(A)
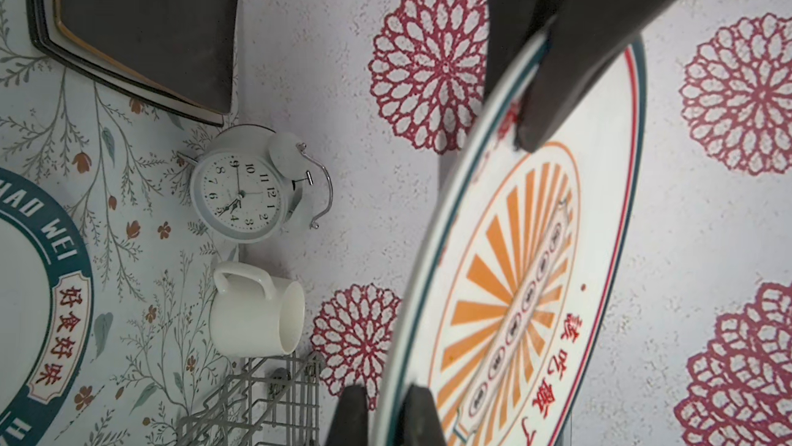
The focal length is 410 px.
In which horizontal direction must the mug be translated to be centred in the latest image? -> right
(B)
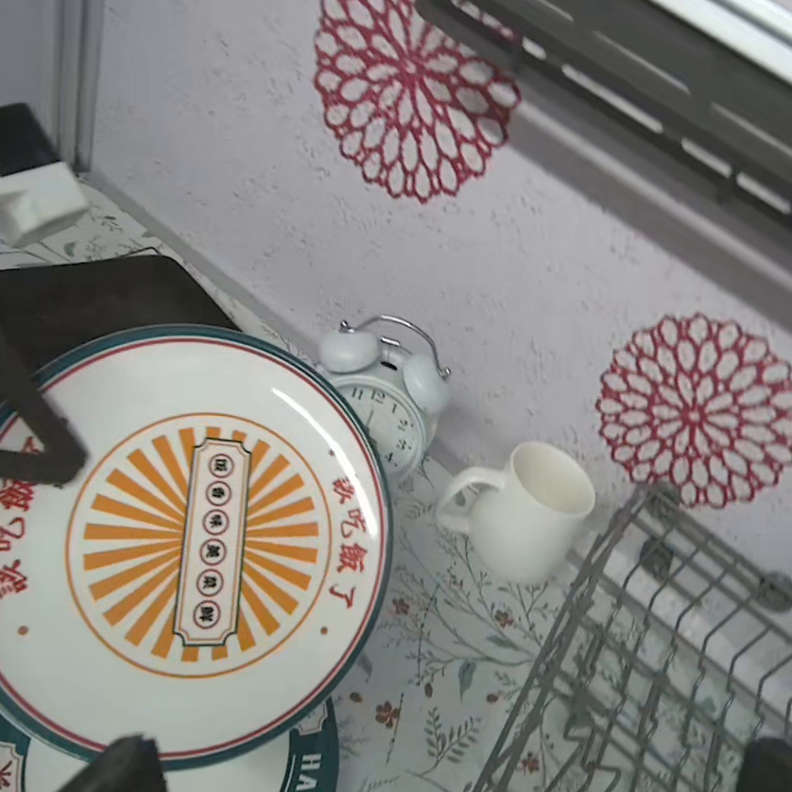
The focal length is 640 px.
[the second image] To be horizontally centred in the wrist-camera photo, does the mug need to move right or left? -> left
